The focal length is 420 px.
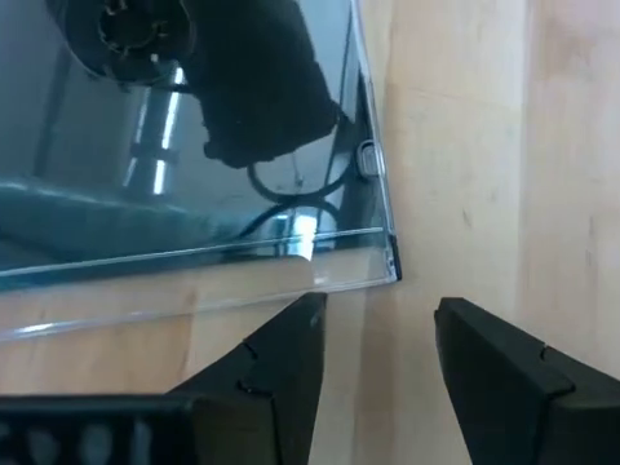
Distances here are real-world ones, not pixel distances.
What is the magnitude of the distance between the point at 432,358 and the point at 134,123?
0.324 ft

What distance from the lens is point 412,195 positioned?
116 mm

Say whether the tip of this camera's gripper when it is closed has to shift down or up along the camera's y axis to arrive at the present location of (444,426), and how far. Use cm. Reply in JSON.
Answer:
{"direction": "down", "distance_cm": 3.2}

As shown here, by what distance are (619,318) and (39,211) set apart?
16.7 cm

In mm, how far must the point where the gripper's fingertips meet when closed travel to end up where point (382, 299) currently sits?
4

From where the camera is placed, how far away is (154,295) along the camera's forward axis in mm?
103

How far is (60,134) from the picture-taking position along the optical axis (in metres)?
0.105

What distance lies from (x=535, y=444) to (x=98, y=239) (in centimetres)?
9.9

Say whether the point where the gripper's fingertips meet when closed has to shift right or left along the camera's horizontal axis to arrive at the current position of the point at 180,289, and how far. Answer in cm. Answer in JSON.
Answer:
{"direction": "left", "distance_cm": 5.0}

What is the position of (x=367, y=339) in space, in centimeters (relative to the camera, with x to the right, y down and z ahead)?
(1.5, 2.8, 10.9)

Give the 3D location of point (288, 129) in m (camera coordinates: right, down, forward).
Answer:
(-0.005, -0.028, 0.114)

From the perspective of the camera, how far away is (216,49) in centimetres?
11.3

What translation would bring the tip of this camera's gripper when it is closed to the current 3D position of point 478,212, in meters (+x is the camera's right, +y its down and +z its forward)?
(0.032, -0.026, 0.014)

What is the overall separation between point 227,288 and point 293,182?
0.032 meters

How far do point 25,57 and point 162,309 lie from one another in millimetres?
70

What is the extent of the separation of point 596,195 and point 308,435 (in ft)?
0.388

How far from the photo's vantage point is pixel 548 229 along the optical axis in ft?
0.413

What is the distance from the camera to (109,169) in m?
0.106

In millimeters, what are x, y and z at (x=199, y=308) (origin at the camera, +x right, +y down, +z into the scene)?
(-27, 18, 104)

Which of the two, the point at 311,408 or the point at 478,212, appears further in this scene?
the point at 478,212

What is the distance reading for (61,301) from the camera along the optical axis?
100mm

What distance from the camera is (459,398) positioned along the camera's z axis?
0.086 m

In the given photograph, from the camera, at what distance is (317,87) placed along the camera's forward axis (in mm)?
116
